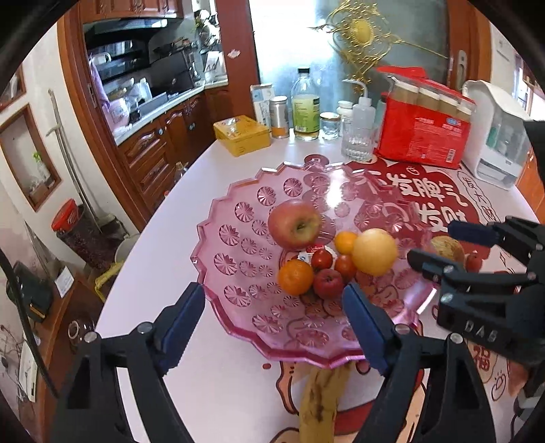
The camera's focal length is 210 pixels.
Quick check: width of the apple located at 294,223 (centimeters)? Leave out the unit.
6.3

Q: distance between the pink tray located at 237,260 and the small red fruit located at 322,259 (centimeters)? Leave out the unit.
9.9

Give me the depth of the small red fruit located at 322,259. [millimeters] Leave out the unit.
238

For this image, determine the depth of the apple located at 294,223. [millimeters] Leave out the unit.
240

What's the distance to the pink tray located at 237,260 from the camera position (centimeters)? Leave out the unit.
24.0

